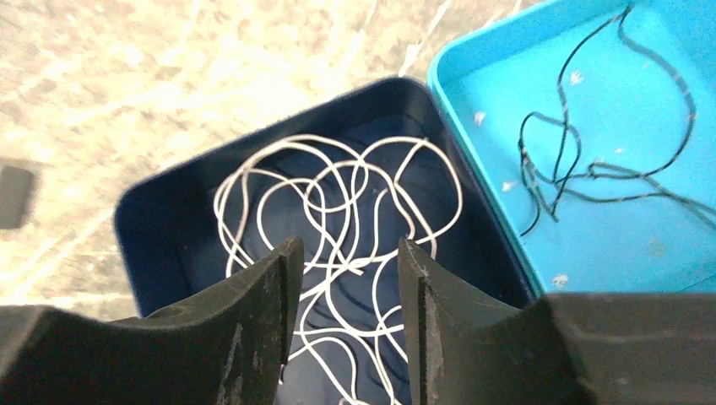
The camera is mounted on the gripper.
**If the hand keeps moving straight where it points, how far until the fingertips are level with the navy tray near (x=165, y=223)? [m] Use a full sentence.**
The along-axis distance from the fingertips to the navy tray near (x=165, y=223) works out to 0.057 meters.

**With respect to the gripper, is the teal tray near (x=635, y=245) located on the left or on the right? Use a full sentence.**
Relative to the end effector, the teal tray near (x=635, y=245) falls on the right.

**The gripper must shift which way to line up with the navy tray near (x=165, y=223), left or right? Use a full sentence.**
To bring the tool in line with the navy tray near (x=165, y=223), nudge it left.

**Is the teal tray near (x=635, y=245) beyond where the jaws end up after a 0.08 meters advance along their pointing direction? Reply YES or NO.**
NO

